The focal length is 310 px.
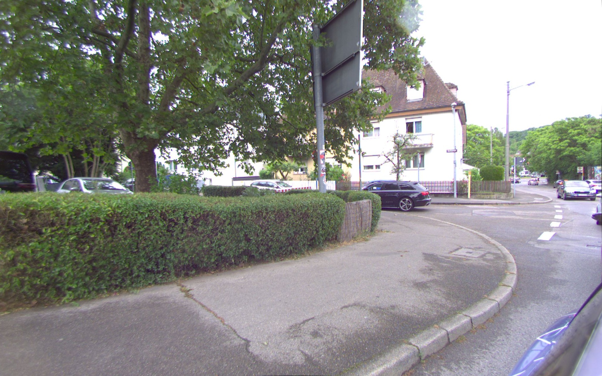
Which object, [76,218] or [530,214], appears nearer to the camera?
[76,218]

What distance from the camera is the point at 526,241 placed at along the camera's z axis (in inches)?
310

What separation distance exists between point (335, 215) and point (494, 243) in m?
3.90

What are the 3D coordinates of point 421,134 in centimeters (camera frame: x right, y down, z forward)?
(993, -381, 2486)

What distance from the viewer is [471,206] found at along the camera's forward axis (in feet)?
54.5

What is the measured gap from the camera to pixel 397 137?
2326cm

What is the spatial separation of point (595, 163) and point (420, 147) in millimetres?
47484

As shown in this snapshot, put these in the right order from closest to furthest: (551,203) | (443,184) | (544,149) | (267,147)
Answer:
(267,147)
(551,203)
(443,184)
(544,149)

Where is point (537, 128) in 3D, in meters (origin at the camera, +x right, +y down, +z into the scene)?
(54.65, -12.27, 70.68)

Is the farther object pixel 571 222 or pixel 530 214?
pixel 530 214

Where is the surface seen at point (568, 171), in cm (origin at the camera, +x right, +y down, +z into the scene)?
(5830, -274, 6680)

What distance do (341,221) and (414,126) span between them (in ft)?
73.6

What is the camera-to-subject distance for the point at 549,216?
1283cm

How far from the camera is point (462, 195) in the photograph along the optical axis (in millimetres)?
20981

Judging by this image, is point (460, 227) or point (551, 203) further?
point (551, 203)

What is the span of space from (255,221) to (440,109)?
24.4m

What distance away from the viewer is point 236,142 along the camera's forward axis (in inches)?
334

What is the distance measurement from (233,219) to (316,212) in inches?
67.2

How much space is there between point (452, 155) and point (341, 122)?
18902 mm

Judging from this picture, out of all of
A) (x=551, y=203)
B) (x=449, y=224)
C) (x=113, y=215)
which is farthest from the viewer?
(x=551, y=203)

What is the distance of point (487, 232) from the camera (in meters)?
9.22

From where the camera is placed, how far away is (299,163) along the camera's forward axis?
1146 centimetres

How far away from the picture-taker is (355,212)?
717cm
